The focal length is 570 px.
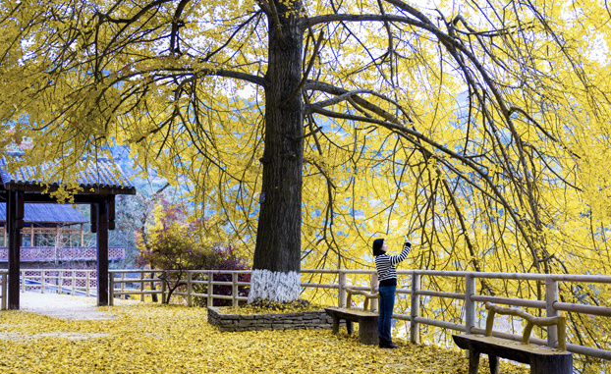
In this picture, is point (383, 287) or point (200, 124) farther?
point (200, 124)

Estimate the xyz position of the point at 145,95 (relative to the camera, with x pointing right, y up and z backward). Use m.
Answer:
(-3.12, 1.79, -11.21)

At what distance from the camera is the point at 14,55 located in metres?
5.85

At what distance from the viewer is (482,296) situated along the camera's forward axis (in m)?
5.91

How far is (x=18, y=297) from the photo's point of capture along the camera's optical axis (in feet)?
45.6

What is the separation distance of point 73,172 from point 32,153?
1.05 metres

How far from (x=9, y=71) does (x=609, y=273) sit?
7311 millimetres

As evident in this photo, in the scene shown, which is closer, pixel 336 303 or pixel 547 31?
pixel 547 31

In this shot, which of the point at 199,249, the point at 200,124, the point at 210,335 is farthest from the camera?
the point at 199,249

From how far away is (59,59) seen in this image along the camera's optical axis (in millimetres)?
7590

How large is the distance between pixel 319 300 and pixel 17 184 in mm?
7627

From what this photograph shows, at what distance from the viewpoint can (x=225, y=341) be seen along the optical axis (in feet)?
25.2

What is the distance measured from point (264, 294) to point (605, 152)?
17.6 ft

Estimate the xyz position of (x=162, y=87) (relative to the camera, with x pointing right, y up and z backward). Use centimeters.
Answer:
(-258, 179, -1037)

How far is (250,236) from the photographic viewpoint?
1236cm

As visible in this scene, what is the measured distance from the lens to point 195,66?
845 cm

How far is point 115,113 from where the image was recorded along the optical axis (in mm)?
9430

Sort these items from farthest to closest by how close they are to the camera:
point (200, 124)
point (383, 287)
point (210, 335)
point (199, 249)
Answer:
1. point (199, 249)
2. point (200, 124)
3. point (210, 335)
4. point (383, 287)

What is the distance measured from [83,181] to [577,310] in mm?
12353

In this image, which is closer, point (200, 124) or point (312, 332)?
point (312, 332)

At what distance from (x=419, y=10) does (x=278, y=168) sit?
3321 mm

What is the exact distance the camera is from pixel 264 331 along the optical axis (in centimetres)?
851

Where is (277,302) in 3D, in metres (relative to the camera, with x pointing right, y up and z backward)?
(-0.45, -1.87, -9.26)
